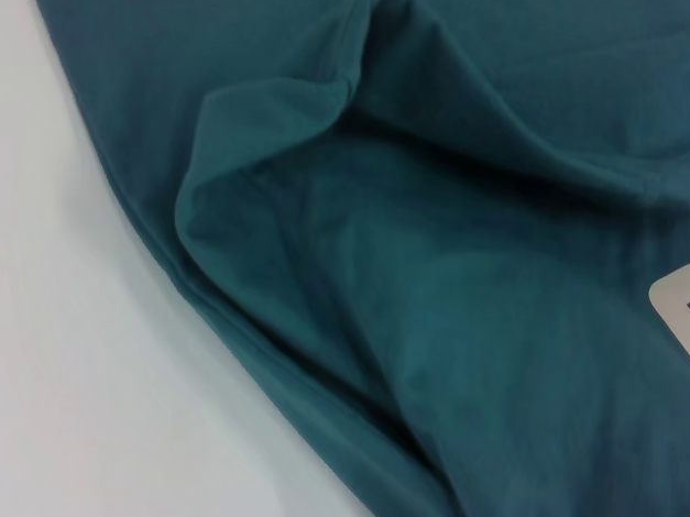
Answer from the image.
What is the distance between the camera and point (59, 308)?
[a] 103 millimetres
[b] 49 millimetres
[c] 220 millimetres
c
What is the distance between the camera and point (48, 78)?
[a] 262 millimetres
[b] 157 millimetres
a
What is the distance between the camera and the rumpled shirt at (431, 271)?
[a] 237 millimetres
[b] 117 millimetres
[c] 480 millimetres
a
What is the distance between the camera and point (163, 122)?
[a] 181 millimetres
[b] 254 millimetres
b
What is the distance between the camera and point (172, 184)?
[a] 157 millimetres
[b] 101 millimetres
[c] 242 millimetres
c
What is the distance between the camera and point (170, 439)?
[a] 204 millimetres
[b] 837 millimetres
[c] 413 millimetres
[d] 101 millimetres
a
